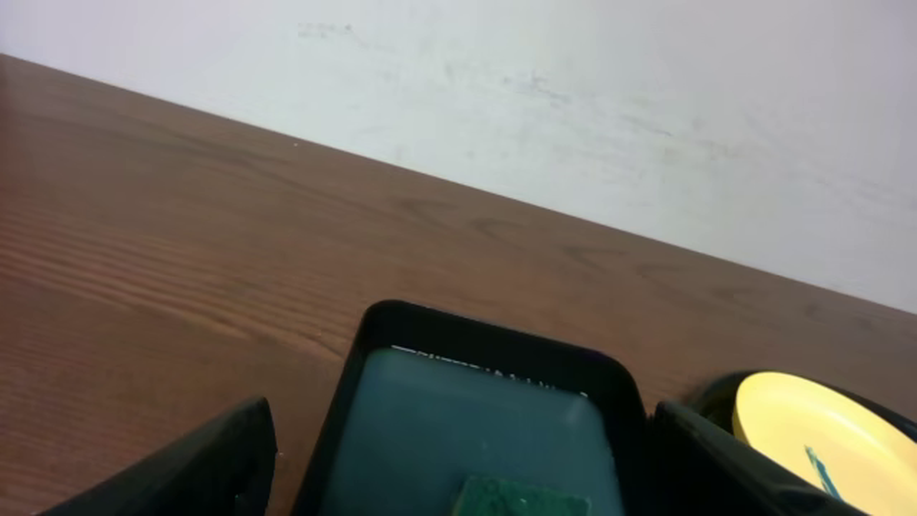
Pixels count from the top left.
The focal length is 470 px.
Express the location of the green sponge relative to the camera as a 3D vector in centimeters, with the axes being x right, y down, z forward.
[1.5, 11.5, 22.4]

